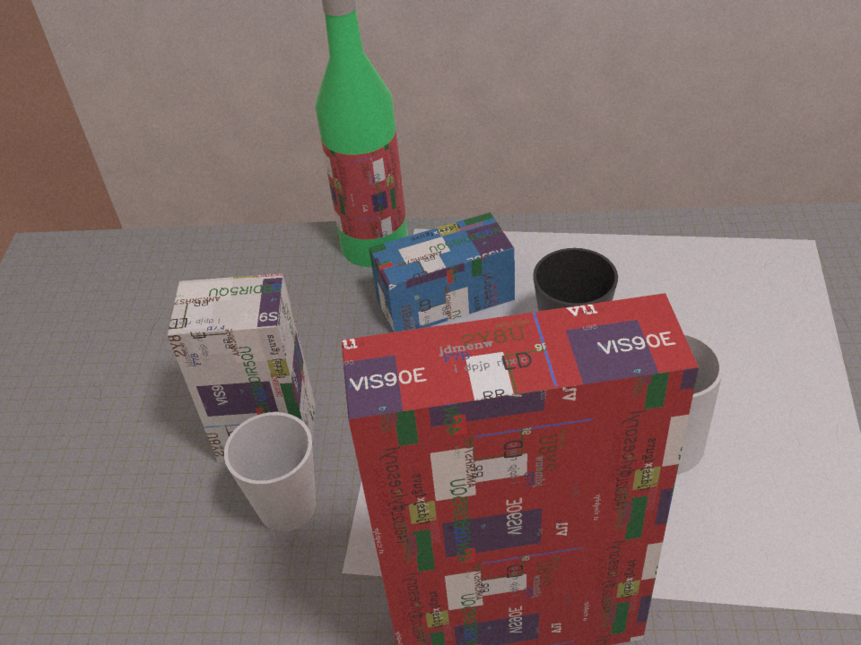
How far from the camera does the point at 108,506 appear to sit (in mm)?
831

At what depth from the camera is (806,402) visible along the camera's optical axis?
856 millimetres

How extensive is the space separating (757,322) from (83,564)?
0.664 metres

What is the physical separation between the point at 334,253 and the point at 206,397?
304 mm

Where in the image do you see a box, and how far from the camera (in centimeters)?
(522, 469), 53.1 centimeters

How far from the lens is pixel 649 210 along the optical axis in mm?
1058

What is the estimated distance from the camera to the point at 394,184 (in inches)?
37.99

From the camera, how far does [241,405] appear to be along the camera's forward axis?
79.8cm

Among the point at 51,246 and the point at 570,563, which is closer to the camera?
the point at 570,563

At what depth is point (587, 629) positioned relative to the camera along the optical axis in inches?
27.00

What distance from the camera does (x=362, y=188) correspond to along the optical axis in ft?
3.108

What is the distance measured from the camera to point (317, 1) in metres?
1.181

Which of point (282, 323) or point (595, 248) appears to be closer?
point (282, 323)

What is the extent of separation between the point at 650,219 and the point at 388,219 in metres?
0.296

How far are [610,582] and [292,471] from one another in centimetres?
25.7

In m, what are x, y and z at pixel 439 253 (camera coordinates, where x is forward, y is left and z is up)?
(0.924, -0.008, 0.068)

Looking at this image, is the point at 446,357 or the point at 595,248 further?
the point at 595,248

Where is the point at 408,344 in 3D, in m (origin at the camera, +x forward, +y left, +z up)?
(0.511, 0.012, -0.012)
